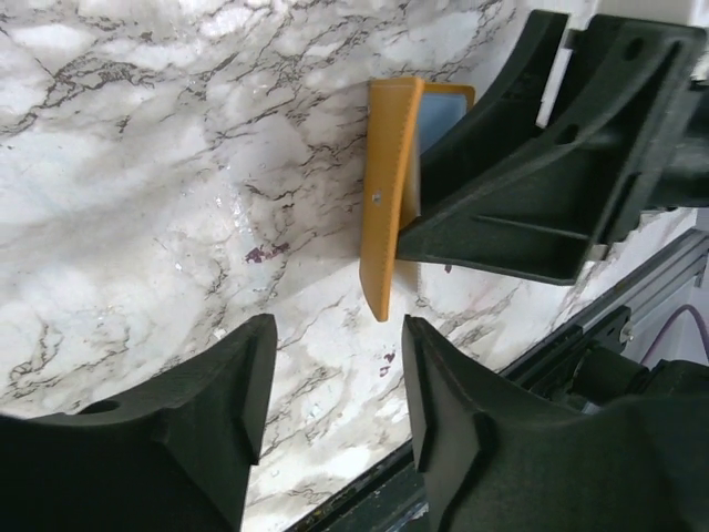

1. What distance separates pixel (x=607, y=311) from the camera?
20.1 inches
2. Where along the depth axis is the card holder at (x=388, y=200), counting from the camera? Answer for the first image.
7.2 inches
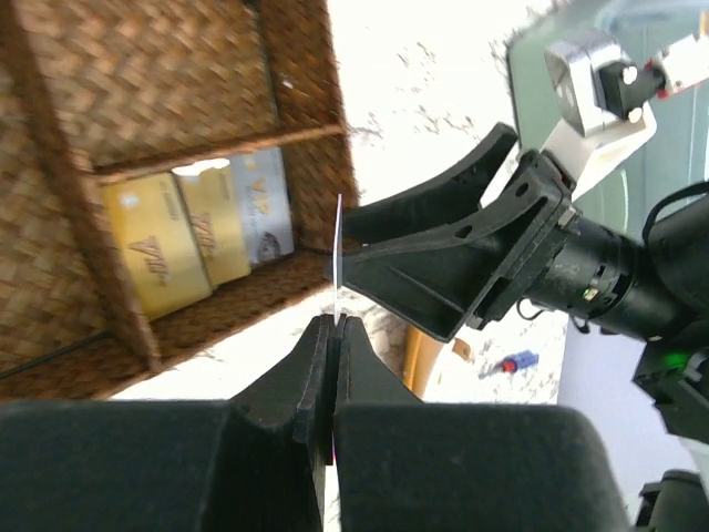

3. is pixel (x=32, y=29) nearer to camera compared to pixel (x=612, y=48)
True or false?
true
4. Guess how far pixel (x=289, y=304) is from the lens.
10.4 inches
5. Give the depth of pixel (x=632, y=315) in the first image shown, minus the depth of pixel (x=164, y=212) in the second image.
11.1 inches
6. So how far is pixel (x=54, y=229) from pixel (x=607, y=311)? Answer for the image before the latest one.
21.3 inches
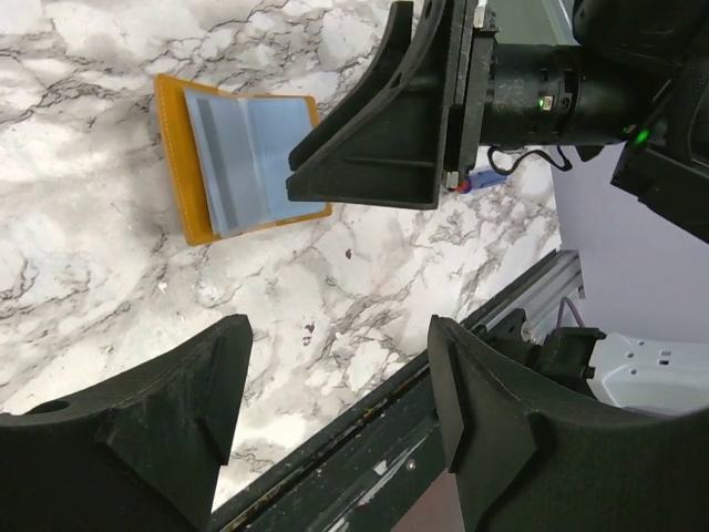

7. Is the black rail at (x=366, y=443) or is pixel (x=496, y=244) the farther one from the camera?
pixel (x=496, y=244)
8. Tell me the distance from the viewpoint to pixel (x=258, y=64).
13.5 inches
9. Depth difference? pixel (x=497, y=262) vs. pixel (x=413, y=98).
15.0 inches
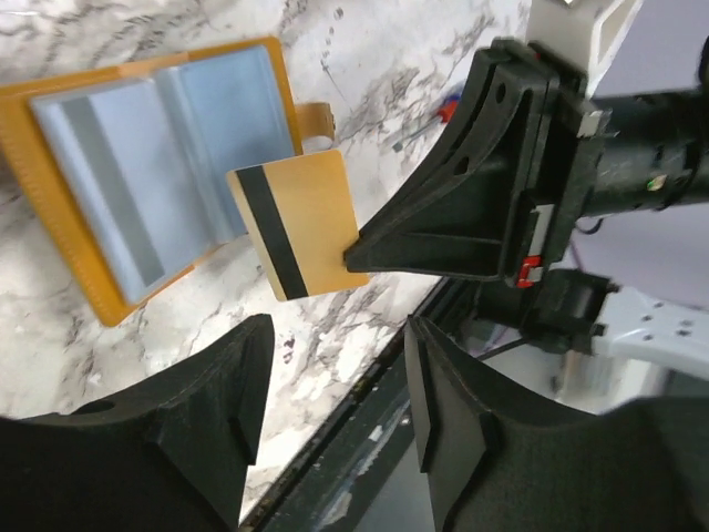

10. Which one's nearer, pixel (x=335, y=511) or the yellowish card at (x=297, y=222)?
the yellowish card at (x=297, y=222)
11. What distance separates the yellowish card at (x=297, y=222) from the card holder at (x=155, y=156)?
2.9 inches
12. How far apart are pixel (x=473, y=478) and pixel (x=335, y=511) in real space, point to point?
15.4 inches
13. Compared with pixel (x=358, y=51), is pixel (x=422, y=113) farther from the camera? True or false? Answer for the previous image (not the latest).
false
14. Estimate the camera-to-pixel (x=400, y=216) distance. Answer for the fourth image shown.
8.3 inches
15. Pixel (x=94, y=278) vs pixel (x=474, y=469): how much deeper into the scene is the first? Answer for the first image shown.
5.0 inches
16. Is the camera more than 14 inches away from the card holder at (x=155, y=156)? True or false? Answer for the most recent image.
false
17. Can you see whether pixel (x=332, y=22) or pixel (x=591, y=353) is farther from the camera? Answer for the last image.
pixel (x=591, y=353)
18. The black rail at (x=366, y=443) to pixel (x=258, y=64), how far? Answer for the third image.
14.2 inches
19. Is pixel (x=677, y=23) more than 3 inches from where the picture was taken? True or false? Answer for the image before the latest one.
true
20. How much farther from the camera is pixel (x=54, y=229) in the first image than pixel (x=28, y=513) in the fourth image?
5.1 inches
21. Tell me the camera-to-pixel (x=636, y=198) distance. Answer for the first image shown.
7.0 inches
